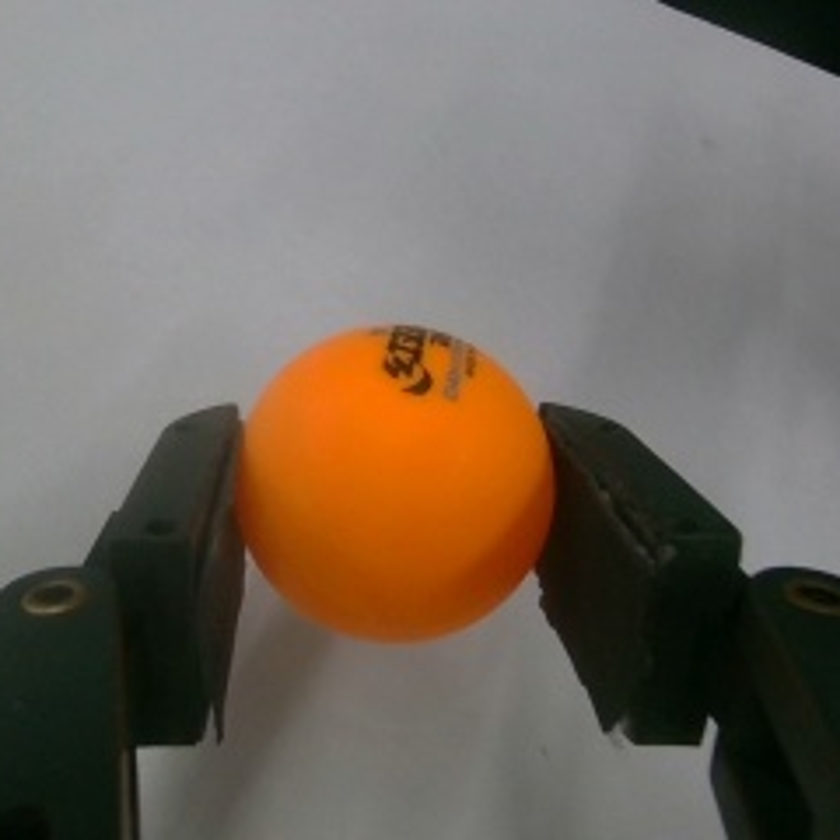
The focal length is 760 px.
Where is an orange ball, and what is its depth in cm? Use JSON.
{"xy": [397, 467], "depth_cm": 6.9}
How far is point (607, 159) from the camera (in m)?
0.235
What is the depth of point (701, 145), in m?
0.250
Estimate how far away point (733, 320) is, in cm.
20.4
